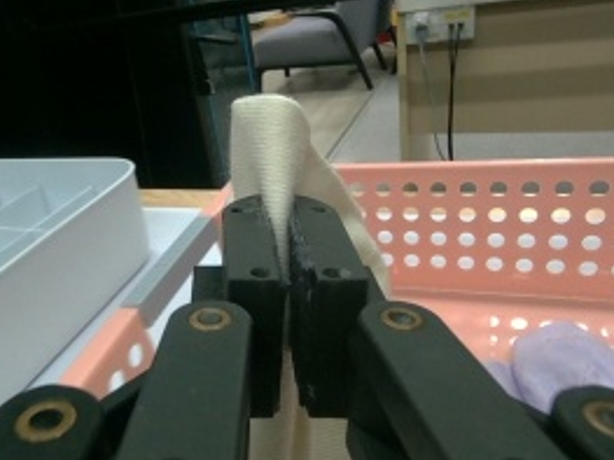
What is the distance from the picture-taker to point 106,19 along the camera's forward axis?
50.14 inches

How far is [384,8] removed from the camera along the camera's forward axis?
3.575 m

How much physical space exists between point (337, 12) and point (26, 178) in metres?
3.239

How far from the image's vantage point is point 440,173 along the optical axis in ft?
0.955

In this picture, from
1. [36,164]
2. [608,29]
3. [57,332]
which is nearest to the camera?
[57,332]

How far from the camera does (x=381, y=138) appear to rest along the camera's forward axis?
8.227 feet

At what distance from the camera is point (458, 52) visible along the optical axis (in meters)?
1.439

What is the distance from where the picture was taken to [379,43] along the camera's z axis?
3.695m

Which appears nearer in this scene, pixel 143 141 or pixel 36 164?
pixel 36 164

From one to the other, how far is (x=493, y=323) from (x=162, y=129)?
135.6 centimetres

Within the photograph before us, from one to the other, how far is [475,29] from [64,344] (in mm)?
1385

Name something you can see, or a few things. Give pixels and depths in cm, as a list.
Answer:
- cream sock (271, 155): 10.8 cm

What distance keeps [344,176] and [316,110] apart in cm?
287.4

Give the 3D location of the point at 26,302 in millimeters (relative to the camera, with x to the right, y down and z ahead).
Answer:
(-159, 42, 270)

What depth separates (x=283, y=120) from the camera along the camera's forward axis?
108 millimetres

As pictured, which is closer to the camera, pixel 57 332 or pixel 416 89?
pixel 57 332

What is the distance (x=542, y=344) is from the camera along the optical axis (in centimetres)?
25.9

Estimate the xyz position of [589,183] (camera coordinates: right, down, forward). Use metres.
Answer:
(0.140, -0.024, 0.275)
